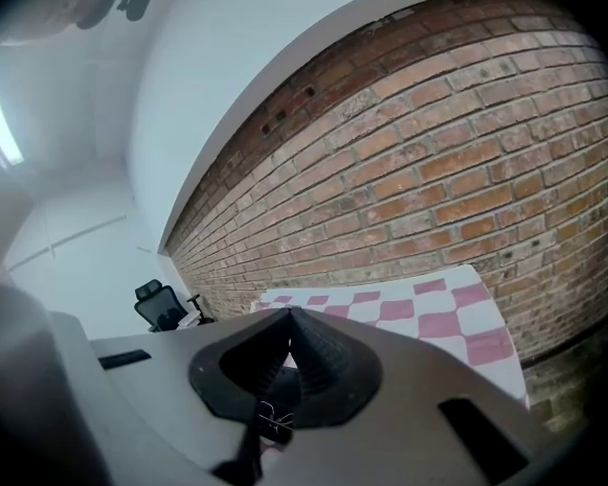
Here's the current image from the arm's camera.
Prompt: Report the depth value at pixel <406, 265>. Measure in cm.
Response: 42.4 cm

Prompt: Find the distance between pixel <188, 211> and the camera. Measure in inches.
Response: 37.7 in

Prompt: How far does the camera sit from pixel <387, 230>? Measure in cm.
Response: 41.4 cm

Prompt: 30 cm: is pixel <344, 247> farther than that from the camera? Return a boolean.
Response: True

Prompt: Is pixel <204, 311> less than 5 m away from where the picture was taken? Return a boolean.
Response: True

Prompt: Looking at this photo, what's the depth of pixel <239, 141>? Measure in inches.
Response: 20.6 in

